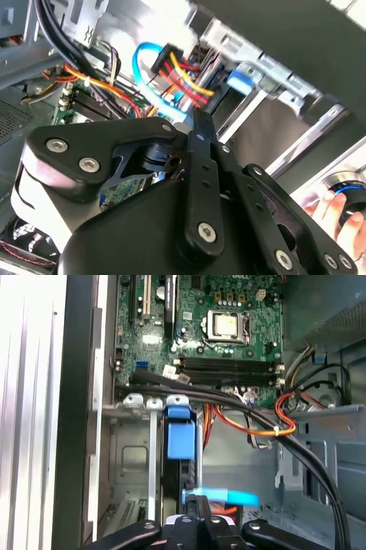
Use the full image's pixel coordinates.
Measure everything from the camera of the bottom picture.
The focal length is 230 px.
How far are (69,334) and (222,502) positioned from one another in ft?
0.534

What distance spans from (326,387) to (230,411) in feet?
0.534

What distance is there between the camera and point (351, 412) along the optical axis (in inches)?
8.40

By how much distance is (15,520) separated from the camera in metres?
0.299

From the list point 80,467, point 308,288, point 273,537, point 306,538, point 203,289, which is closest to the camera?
point 273,537

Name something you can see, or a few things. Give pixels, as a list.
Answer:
- light blue cable (223, 496)

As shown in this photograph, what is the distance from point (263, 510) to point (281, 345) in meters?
0.253

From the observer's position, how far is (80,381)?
0.153 m

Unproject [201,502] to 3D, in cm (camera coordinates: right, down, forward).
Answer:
(1.1, 5.5, 14.3)

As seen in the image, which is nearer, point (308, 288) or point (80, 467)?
point (80, 467)

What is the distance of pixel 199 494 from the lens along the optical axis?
17.0 cm

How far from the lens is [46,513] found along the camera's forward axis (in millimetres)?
304

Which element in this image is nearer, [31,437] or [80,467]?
[80,467]

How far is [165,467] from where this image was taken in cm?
17.7

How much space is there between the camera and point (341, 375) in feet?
1.172

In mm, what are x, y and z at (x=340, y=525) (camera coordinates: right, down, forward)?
(143, 100, 204)

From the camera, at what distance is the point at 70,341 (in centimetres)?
15.4

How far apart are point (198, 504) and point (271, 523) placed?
0.192 meters
